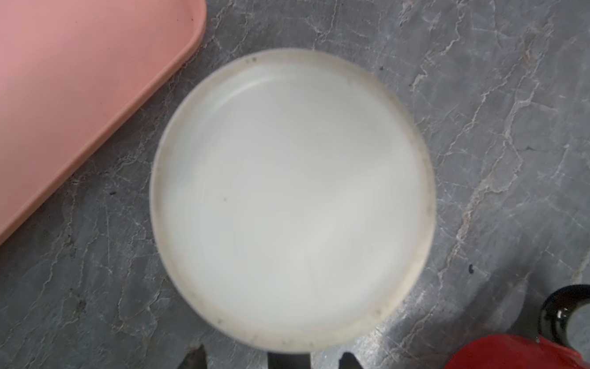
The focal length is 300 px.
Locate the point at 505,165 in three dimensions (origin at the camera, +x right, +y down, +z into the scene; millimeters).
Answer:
(128, -10, 193)

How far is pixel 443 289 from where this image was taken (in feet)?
0.573

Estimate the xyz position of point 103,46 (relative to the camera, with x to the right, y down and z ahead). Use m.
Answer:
(-0.116, -0.078, 0.171)

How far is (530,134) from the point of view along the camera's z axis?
19.9 centimetres

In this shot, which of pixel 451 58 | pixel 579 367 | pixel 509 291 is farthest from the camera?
pixel 451 58

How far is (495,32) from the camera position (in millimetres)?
209

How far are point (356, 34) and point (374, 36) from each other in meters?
0.012

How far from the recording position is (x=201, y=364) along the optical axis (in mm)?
84

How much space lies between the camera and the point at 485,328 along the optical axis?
0.174 metres

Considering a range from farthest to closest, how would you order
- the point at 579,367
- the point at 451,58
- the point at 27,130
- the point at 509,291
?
the point at 451,58 → the point at 509,291 → the point at 27,130 → the point at 579,367

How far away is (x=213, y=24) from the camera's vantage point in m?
0.186

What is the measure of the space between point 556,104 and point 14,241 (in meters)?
0.333

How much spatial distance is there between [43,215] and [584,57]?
1.143 feet

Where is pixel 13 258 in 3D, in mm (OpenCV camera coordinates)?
(-154, 38, 147)

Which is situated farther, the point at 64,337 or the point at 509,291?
the point at 509,291

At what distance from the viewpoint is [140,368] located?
14.6cm

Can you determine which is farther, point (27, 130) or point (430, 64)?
point (430, 64)

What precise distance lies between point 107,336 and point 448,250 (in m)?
0.195

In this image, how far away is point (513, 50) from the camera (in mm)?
208

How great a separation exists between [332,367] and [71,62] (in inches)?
8.73

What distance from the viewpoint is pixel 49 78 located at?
0.164 meters

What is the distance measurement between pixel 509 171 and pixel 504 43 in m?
0.081

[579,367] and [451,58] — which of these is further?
[451,58]
